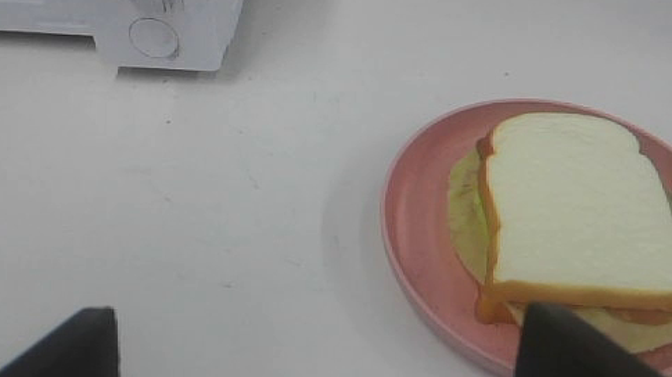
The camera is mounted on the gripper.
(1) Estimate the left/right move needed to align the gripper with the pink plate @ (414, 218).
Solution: right by 2.7 in
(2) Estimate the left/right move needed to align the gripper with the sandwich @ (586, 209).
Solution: right by 6.2 in
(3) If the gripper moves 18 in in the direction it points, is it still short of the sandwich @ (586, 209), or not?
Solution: no
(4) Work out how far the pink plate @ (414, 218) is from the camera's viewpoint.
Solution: 17.5 in
